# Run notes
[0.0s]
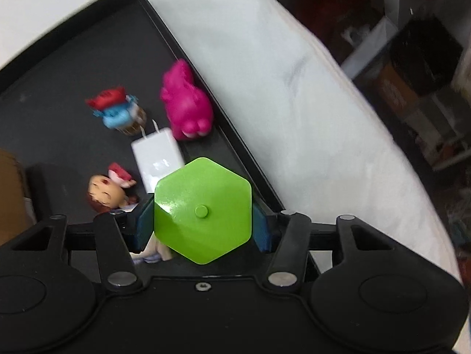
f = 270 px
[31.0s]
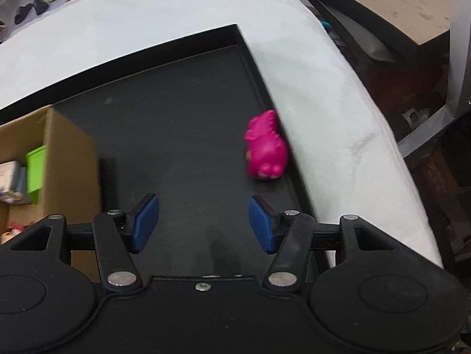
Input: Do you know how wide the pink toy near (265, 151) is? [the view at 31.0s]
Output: The pink toy near (265, 151) has a width of 1.5 inches.
